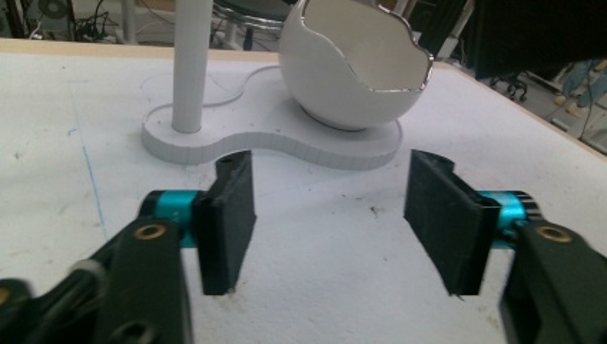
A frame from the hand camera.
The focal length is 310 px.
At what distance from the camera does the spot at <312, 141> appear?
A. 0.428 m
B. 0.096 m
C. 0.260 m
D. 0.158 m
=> C
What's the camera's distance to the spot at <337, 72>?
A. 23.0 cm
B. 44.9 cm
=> A
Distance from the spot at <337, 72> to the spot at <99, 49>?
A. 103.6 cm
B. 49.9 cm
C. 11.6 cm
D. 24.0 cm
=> D
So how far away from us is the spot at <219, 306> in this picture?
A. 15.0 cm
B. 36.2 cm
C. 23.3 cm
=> A
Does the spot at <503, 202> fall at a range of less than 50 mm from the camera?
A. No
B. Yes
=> A
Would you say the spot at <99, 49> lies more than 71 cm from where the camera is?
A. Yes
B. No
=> B
